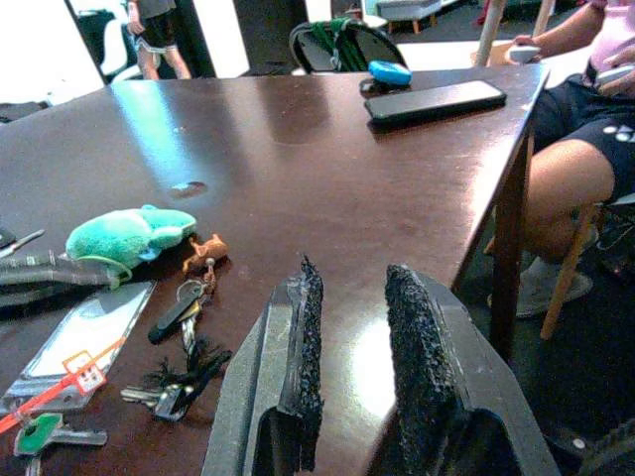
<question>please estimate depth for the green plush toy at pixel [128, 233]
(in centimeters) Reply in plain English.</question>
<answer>The z-distance from the camera to the green plush toy at pixel [128, 233] is 30.4 centimeters.</answer>
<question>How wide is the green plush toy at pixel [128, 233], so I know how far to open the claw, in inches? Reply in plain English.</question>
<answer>The physical width of the green plush toy at pixel [128, 233] comes out to 1.8 inches.</answer>
